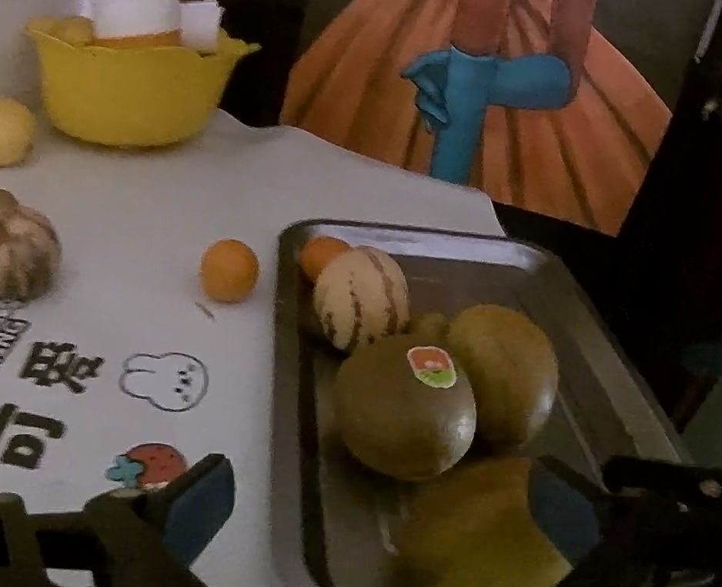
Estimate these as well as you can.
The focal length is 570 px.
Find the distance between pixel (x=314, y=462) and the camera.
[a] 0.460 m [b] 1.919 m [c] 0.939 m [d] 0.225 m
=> [d] 0.225 m
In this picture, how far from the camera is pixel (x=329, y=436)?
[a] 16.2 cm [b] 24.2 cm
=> [b] 24.2 cm
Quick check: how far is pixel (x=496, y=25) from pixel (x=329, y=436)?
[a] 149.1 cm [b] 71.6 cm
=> [b] 71.6 cm
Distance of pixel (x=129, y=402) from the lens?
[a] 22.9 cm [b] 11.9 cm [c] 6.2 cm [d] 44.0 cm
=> [a] 22.9 cm
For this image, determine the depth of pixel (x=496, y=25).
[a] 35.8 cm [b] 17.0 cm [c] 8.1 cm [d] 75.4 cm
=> [d] 75.4 cm
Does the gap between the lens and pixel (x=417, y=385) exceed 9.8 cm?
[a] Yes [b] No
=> [a] Yes
